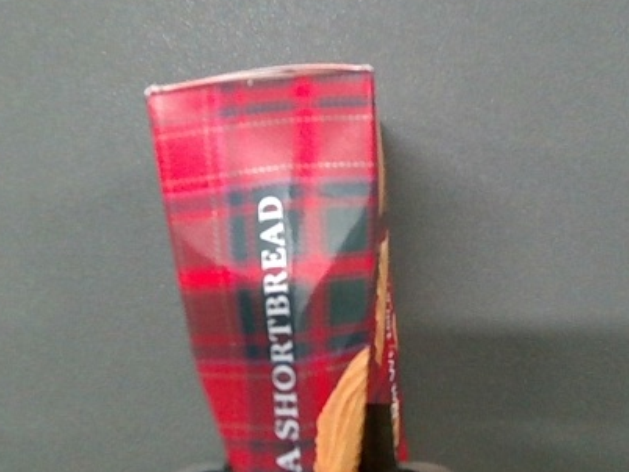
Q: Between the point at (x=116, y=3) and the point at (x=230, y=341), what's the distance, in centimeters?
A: 15.4
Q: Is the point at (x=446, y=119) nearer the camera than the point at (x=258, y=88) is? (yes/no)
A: No.
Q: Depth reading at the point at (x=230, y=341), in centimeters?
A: 10.2
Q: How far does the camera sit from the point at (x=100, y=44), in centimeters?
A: 21.2
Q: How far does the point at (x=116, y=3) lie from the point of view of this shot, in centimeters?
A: 21.0
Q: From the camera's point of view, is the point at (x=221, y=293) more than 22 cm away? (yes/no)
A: No.
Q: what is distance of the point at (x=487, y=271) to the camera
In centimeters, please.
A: 20.5
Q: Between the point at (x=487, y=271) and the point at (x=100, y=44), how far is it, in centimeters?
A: 15.3
